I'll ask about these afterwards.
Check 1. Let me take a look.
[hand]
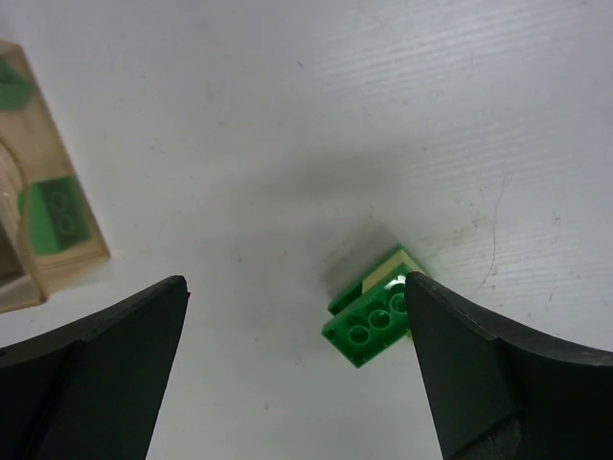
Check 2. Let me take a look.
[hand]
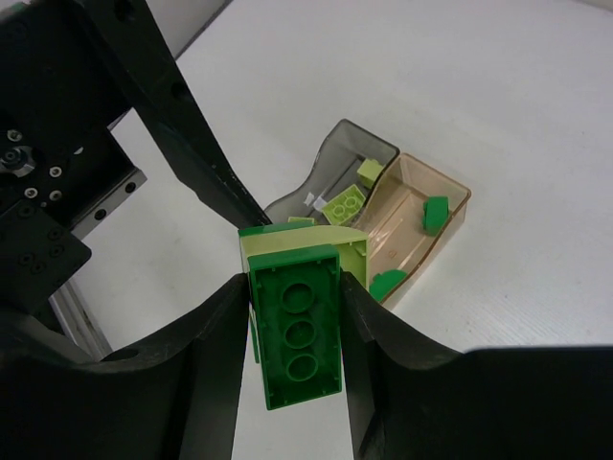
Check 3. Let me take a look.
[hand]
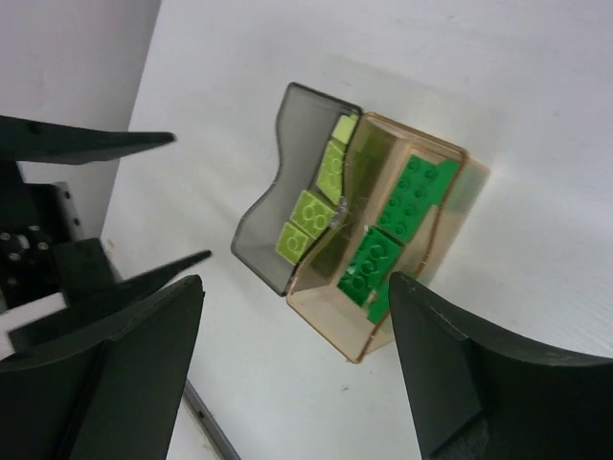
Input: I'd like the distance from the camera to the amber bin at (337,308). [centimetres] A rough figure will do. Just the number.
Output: 32
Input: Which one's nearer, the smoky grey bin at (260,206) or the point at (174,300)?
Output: point at (174,300)
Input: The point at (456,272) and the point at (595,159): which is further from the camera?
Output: point at (456,272)
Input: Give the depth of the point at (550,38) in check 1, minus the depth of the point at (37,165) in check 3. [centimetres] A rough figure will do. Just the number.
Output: -45
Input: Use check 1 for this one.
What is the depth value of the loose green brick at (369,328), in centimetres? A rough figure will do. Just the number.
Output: 22
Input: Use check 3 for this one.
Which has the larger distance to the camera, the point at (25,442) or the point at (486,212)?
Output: point at (486,212)
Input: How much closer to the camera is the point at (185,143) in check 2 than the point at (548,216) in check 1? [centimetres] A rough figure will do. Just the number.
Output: 7
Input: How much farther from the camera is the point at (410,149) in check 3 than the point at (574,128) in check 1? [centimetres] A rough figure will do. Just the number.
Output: 10
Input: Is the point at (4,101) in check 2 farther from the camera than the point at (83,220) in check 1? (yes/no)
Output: No.
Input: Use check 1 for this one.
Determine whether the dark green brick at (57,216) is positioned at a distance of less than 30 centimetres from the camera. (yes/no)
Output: Yes.
